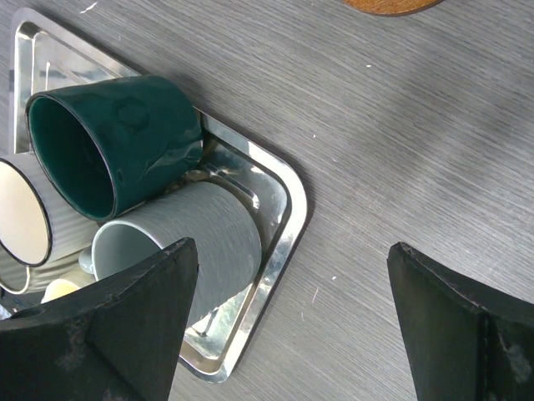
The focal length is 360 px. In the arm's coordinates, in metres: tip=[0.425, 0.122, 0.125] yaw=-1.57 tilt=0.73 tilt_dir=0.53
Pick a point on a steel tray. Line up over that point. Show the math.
Steel tray: at (57, 62)
Going straight down, the gripper lands at: (361, 193)
Error right in the image ≈ -0.304 m
Error up in the image ≈ 0.101 m
Image right, in the arm's axes = (cos(yaw), sin(yaw)) = (cos(-1.57), sin(-1.57)) = (0.001, -1.000)
Image up, in the arm's axes = (-sin(yaw), cos(yaw)) = (1.000, 0.001)
Move = error right · image right + error up · image up = -0.304 · (0.001, -1.000) + 0.101 · (1.000, 0.001) = (0.101, 0.304) m
Target = tip + move = (0.425, 0.122) + (0.101, 0.304) = (0.526, 0.426) m
Distance to move = √(0.101² + 0.304²) = 0.320 m
Already lined up (within 0.02 m)? 0.320 ≥ 0.02, so no
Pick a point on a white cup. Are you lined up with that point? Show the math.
White cup: at (42, 230)
Going straight down, the gripper lands at: (361, 193)
Error right in the image ≈ -0.213 m
Error up in the image ≈ -0.029 m
Image right, in the arm's axes = (cos(yaw), sin(yaw)) = (cos(-1.57), sin(-1.57)) = (0.001, -1.000)
Image up, in the arm's axes = (-sin(yaw), cos(yaw)) = (1.000, 0.001)
Move = error right · image right + error up · image up = -0.213 · (0.001, -1.000) + (-0.029) · (1.000, 0.001) = (-0.029, 0.213) m
Target = tip + move = (0.425, 0.122) + (-0.029, 0.213) = (0.396, 0.335) m
Distance to move = √((-0.029)² + 0.213²) = 0.215 m
Lined up (within 0.02 m)? 0.215 ≥ 0.02, so no
